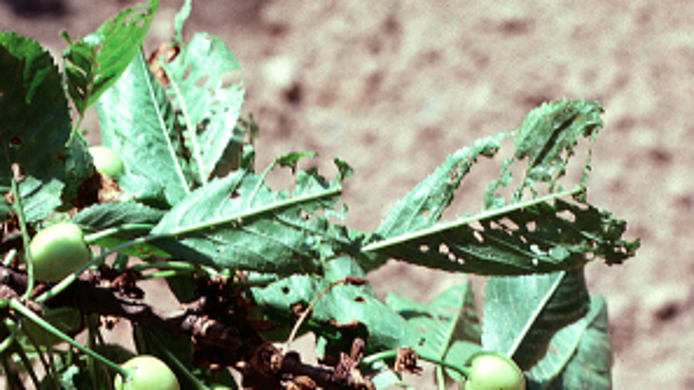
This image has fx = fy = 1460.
Jaw opening for the green leaf at pixel (508, 220)? (in cm)
3.6cm.
